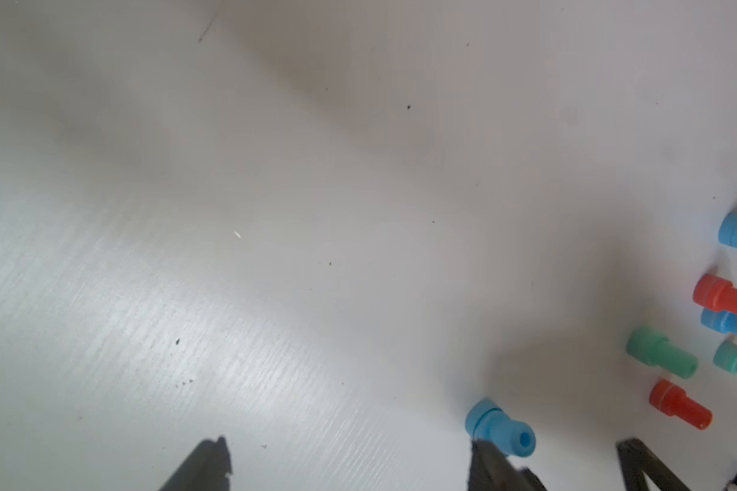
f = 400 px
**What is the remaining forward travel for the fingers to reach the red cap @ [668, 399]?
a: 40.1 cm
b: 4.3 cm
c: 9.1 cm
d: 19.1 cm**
d

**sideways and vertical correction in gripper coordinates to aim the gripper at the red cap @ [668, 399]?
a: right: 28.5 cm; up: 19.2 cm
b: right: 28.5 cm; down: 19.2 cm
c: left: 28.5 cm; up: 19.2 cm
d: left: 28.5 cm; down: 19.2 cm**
b

